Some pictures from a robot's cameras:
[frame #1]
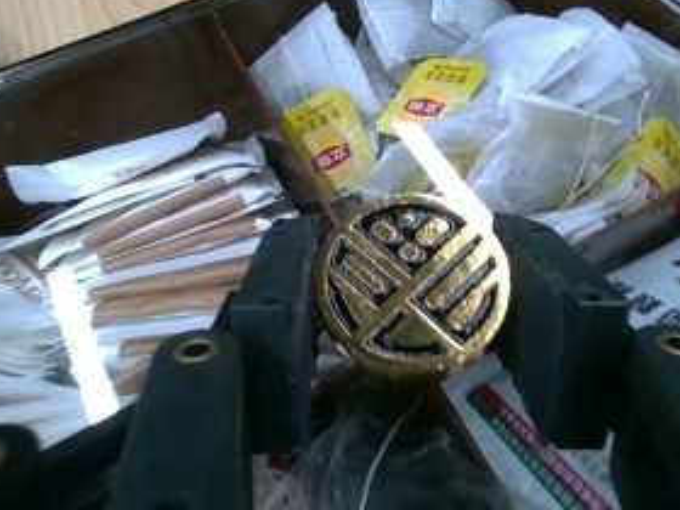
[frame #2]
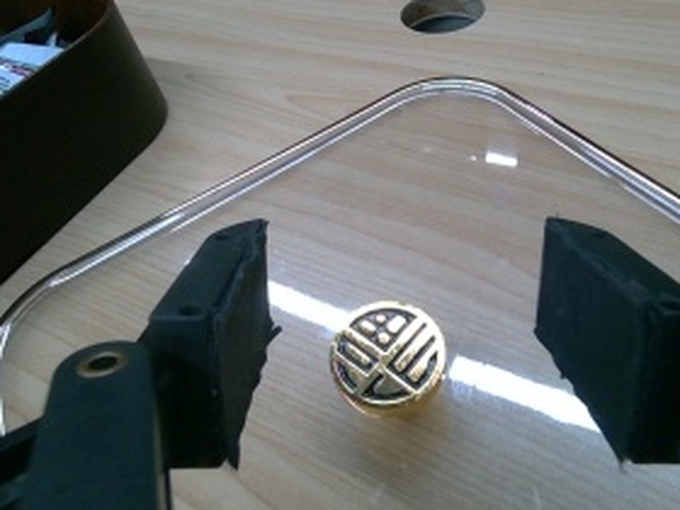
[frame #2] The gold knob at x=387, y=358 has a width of 3 centimeters.
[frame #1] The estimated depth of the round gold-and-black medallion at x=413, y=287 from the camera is 9 centimeters.
